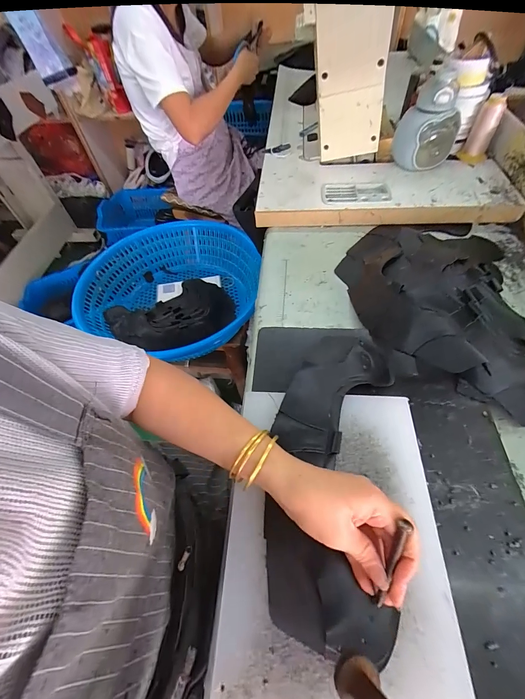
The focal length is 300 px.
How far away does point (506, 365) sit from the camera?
0.390 metres

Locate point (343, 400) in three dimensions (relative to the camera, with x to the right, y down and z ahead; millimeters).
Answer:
(98, 61, 357)

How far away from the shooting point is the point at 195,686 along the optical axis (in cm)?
30.0

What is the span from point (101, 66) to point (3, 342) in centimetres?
224.0

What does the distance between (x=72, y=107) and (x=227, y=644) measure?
8.658ft

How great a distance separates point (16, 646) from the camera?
130mm

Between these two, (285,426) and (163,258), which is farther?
(163,258)

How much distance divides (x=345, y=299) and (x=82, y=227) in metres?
2.024

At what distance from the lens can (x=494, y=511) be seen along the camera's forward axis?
0.305 metres

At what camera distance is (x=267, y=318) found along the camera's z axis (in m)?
0.512

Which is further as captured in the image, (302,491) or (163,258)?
(163,258)

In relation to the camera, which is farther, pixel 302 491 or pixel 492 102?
pixel 492 102

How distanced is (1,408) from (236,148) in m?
1.224

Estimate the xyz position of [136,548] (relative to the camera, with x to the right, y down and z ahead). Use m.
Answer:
(-0.084, 0.132, 0.197)

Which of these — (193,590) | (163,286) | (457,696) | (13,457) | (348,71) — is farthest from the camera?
(163,286)

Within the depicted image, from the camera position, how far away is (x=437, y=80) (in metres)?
0.637

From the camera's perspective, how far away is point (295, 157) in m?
0.808

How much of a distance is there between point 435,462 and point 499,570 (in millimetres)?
102

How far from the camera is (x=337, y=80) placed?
0.626 meters

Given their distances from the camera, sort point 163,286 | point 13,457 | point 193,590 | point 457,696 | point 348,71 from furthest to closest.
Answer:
point 163,286, point 348,71, point 193,590, point 457,696, point 13,457

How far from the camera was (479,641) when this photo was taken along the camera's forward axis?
25.3 cm

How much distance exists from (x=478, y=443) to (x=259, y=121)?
6.035 feet

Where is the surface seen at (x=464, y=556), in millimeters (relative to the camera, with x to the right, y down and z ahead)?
(195, 200, 286)
